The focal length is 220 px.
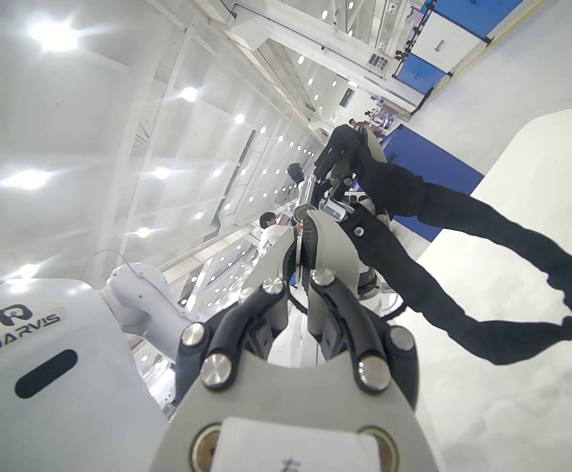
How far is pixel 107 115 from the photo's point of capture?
2522mm

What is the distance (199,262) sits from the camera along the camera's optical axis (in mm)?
5219

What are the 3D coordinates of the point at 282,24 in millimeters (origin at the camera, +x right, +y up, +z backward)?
(-192, 3421, -3408)

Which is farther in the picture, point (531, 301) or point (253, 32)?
point (253, 32)

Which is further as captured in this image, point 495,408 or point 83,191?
point 83,191

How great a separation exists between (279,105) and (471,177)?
210.85 inches

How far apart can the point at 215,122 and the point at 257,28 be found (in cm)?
164.9

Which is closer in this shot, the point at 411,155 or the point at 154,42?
the point at 411,155

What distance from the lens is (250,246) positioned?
632.8 cm

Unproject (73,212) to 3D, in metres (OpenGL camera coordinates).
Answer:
(-3.067, 0.228, -2.742)

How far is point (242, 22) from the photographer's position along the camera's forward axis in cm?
300.4

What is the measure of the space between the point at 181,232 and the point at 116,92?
116.33 inches

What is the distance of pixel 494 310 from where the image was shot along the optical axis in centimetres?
32.6

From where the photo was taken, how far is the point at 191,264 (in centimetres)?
509.3

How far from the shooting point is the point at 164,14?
7.857ft

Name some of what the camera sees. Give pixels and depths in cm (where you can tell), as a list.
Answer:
- long black strap [447, 215]
- lock [308, 188]
- flat silver metal key [299, 243]: 11.9 cm

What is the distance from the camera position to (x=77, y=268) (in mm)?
3164

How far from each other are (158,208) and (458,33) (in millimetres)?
5879
